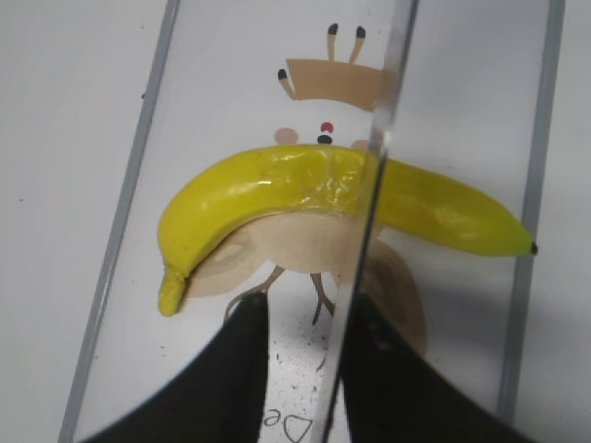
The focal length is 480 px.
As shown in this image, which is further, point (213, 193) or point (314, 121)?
point (314, 121)

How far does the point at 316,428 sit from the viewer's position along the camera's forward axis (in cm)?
24.2

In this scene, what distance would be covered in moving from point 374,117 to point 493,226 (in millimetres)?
82

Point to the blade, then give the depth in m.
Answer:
[387, 112], 0.248 m

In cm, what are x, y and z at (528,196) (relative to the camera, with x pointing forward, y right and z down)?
(23.6, 11.5, -1.2)

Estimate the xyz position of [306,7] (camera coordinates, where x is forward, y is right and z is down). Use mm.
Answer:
(258, 6, -117)

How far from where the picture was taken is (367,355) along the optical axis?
0.09 meters

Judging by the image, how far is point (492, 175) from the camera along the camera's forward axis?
239mm

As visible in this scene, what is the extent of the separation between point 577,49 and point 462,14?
0.196 ft

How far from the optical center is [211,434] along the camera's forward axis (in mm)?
64

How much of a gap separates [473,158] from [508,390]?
0.11 m

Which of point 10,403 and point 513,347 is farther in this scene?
point 10,403

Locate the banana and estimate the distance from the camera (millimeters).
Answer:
(304, 184), 232 millimeters

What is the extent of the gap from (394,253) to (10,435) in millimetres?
233

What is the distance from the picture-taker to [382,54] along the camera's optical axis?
0.25m

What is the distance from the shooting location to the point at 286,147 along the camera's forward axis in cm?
24.2

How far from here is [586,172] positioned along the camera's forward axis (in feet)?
0.77

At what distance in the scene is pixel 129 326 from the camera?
0.855 feet

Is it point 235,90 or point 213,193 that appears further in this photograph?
point 235,90
